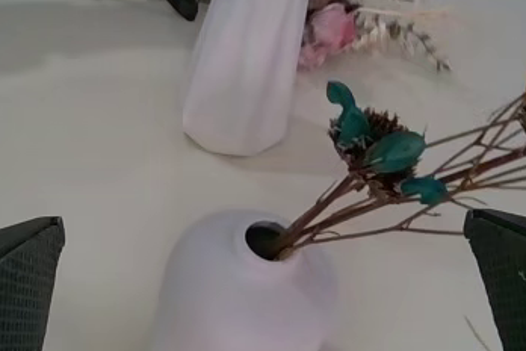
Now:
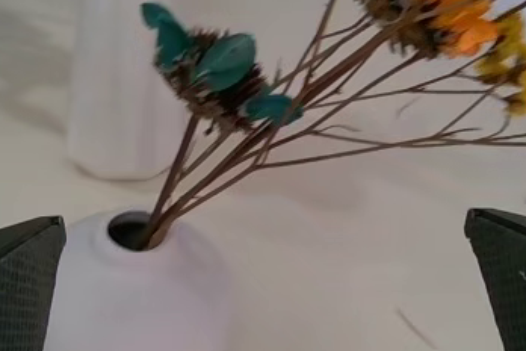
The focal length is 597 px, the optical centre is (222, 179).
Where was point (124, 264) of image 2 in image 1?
[253, 267]
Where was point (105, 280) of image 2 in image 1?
[235, 280]
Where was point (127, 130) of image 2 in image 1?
[240, 113]
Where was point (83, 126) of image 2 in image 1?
[199, 102]
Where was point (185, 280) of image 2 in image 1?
[302, 290]
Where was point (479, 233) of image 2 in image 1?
on the gripper
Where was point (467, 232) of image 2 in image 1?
on the gripper
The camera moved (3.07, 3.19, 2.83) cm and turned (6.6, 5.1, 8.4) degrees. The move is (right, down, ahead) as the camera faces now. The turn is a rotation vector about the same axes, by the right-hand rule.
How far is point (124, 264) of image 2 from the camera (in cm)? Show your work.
Same point in image 1: (253, 267)
Lens distortion: small
Without the rotation = (253, 267) rotated by (-6.6, -5.1, -8.4) degrees = (218, 337)
Parallax in x = 218 - 124 = 94 px
Pixels from centre = 218 - 222 = -4 px
Depth = (focal length * move right - pixels from centre * move ahead) / parallax = (597 * 3.07 - (-4) * 2.83) / 94 = (1832.79 - (-11.32)) / 94 = 1844.11 / 94 = 19.6 cm
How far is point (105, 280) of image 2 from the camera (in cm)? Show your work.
Same point in image 1: (235, 280)
Lens distortion: small
Without the rotation = (235, 280) rotated by (-6.6, -5.1, -8.4) degrees = (202, 353)
Parallax in x = 202 - 105 = 97 px
Pixels from centre = 202 - 222 = -20 px
Depth = (focal length * move right - pixels from centre * move ahead) / parallax = (597 * 3.07 - (-20) * 2.83) / 97 = (1832.79 - (-56.6)) / 97 = 1889.39 / 97 = 19.5 cm
